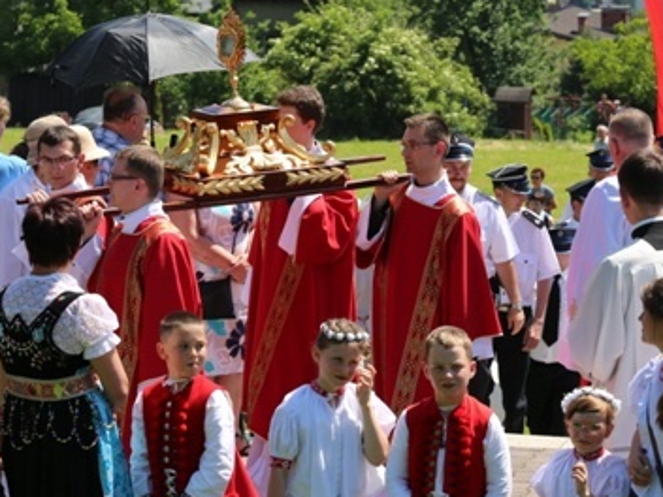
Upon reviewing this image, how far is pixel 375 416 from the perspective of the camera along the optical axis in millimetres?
7473

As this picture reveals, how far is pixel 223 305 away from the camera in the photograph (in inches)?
360

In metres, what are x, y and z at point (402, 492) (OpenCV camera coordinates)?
(0.25, 0.85, 7.29)

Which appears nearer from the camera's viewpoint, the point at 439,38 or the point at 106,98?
the point at 106,98

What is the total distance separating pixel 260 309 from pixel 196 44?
4816 mm

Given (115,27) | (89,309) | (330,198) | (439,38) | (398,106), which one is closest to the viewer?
(89,309)

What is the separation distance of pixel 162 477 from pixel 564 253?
16.4 ft

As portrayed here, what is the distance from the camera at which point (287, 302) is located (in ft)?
28.4

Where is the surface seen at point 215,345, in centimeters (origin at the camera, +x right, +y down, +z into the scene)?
(-51, 43, 913)

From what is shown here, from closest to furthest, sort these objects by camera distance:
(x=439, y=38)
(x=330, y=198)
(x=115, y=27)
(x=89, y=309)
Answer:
(x=89, y=309) < (x=330, y=198) < (x=115, y=27) < (x=439, y=38)

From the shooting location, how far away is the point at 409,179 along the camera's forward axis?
8.76 m

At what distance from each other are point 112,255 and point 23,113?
6755 centimetres

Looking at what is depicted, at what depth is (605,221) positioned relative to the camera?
9.04 metres

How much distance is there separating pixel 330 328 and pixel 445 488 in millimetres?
690

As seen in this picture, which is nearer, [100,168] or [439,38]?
[100,168]

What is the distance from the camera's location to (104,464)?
277 inches

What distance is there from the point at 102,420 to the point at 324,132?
158 ft

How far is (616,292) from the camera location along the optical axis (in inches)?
307

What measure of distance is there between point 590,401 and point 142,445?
158cm

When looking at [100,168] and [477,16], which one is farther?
[477,16]

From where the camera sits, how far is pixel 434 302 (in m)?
8.73

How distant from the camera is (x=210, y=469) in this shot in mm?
7198

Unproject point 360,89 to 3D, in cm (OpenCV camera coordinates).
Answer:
(82, -449, 5839)
